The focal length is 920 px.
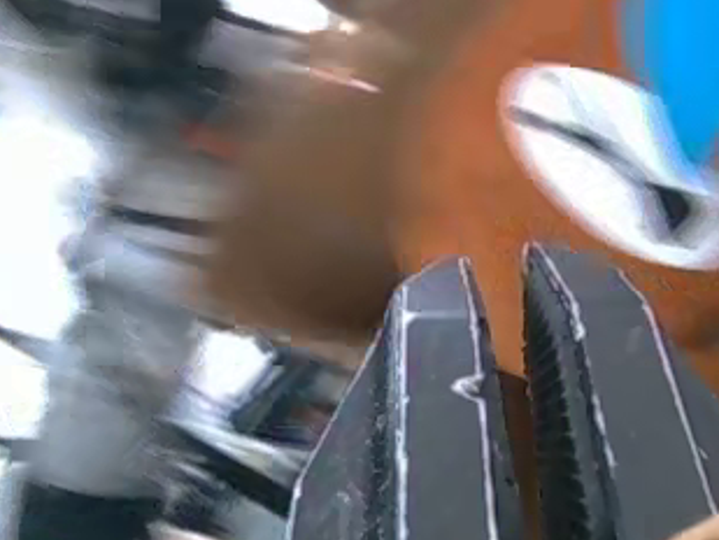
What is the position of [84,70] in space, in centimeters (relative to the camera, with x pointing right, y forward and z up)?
(-8.1, 27.0, 5.9)

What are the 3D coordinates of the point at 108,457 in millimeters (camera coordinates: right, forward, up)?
(-92, 351, -68)

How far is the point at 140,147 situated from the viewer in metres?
0.274

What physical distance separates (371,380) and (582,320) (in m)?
0.019

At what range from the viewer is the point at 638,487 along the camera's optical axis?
62 millimetres

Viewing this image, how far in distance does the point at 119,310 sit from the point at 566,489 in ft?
0.953

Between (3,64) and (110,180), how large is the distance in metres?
0.046

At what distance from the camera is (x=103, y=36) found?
0.266 m

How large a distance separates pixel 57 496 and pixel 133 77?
16.4 cm

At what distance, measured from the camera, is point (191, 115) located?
265 millimetres

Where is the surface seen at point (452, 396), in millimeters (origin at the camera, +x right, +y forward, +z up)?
(7, 71, -10)

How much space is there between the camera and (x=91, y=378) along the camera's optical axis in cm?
34.2

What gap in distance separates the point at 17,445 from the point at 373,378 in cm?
30.7

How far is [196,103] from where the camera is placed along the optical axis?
26.4 centimetres

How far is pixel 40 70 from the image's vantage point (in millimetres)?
269

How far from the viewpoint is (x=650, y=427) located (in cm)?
6.6

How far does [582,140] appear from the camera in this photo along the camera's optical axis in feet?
0.704
